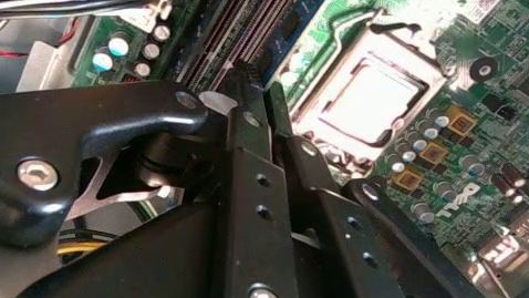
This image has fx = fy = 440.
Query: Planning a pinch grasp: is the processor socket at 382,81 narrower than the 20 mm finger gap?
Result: No.
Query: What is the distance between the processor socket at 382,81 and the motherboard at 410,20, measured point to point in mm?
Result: ~27 mm.
